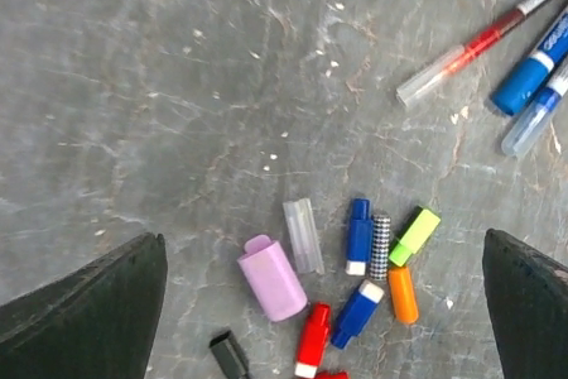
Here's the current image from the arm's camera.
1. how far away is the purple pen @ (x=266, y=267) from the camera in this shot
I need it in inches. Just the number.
11.3
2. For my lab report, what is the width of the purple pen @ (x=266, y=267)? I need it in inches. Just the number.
0.9
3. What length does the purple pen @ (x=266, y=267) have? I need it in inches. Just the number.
1.8
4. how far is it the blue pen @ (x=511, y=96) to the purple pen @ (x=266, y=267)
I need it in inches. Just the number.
6.3
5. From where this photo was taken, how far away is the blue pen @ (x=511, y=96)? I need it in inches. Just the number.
11.7
